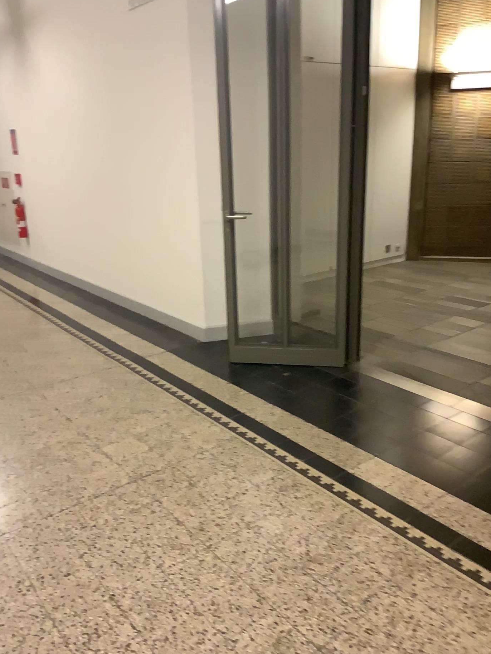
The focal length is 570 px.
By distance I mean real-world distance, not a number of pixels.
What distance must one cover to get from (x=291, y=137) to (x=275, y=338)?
1390 mm

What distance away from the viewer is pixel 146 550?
7.24 ft

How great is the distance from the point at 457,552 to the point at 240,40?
349 cm

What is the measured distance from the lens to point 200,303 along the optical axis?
4.50 meters

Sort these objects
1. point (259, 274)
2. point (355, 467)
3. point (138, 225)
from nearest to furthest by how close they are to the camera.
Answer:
point (355, 467) → point (259, 274) → point (138, 225)

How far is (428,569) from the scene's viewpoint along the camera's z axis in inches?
81.8

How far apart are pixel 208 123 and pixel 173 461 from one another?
7.90 feet

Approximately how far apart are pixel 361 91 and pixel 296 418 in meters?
1.99

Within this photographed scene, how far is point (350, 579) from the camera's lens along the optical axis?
80.2 inches

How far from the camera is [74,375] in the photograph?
12.9ft

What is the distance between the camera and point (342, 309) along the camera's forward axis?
3.85 metres

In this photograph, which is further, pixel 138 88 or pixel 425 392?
pixel 138 88

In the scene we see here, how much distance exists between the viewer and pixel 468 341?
4328 mm

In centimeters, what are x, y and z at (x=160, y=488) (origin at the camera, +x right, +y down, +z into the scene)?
(-39, 73, 260)

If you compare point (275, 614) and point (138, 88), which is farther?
point (138, 88)

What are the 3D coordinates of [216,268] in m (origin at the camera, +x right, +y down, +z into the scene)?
(-0.22, -0.45, 4.38)

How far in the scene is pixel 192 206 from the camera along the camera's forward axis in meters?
4.30

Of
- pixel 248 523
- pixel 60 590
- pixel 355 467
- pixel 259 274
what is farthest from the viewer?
pixel 259 274

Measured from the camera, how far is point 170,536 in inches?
89.7

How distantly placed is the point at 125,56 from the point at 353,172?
2323mm

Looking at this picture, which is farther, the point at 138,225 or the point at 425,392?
the point at 138,225

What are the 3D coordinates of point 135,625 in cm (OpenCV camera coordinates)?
(-36, 97, 187)

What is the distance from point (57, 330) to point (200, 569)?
325cm
